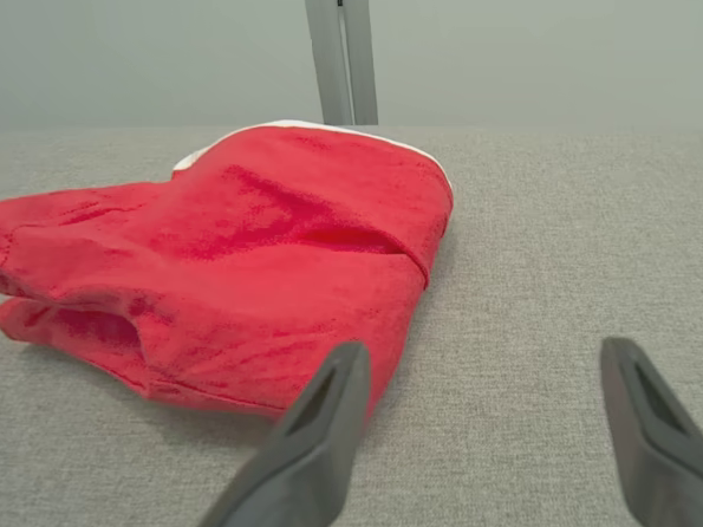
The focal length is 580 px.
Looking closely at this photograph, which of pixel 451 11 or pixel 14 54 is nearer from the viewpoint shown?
pixel 451 11

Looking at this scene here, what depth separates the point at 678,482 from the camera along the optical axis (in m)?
0.069

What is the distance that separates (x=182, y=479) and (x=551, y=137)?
14.18 inches

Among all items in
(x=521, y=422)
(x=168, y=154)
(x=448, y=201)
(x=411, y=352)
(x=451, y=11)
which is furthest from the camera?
(x=451, y=11)

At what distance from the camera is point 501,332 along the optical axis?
0.248 metres

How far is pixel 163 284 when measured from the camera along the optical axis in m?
0.215

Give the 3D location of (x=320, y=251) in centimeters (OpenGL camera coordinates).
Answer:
(-1.2, 0.5, -25.2)

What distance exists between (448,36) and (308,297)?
62.2 centimetres

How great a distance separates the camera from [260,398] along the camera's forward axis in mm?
196

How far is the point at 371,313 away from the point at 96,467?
0.360ft

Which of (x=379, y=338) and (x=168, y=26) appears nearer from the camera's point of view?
(x=379, y=338)

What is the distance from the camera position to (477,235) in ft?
1.027

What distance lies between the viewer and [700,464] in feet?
0.228

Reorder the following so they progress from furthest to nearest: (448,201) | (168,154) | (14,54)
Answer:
1. (14,54)
2. (168,154)
3. (448,201)

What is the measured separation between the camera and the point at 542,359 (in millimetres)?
232

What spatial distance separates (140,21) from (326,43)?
226mm

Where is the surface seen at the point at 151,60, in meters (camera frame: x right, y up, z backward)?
(-0.246, 0.254, -0.813)

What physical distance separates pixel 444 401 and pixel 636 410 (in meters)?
0.144

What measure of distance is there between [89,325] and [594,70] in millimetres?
704

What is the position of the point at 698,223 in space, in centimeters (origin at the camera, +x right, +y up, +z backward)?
(20.1, 2.4, -31.2)

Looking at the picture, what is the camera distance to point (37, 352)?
267 millimetres

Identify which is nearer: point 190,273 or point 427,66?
point 190,273

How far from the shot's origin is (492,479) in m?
0.192
